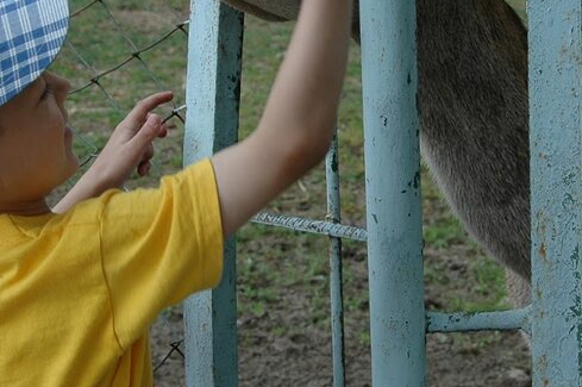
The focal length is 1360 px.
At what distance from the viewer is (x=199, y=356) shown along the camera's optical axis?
7.33ft

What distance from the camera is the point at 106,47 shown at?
693cm

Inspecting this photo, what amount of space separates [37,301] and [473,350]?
2.76 meters

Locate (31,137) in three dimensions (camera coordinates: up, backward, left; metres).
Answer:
(0.08, -1.94, 0.36)

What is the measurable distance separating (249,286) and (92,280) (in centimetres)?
287

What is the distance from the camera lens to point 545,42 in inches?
69.9

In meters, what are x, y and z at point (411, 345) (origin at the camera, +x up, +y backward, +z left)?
(-0.22, -1.97, -0.17)

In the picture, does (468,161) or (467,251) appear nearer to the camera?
(468,161)

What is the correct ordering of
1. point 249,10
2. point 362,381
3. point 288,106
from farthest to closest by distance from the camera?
1. point 362,381
2. point 249,10
3. point 288,106

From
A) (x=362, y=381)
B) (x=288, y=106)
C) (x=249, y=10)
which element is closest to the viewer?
(x=288, y=106)

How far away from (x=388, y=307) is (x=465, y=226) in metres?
0.93

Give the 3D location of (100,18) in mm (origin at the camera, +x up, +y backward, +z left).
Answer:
(964, -7533, 1047)

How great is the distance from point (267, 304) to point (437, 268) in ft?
2.12

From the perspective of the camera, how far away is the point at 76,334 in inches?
73.8

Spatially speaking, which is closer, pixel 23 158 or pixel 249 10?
pixel 23 158

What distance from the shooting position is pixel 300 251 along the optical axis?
194 inches

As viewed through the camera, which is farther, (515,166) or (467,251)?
(467,251)

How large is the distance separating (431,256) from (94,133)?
163 centimetres

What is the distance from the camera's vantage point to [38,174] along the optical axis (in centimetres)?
194

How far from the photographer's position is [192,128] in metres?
2.19

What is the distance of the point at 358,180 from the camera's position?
5.52 m

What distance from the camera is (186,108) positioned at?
220 centimetres

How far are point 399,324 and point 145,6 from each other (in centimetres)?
588
